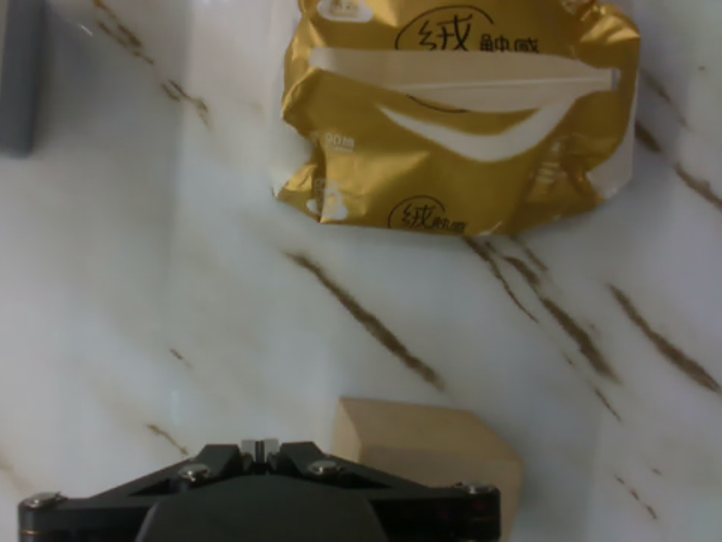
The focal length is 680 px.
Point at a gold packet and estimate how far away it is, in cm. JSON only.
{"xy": [459, 103], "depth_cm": 22.6}
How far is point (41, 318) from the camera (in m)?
0.290
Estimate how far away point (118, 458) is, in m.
0.296
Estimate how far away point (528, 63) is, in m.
0.221
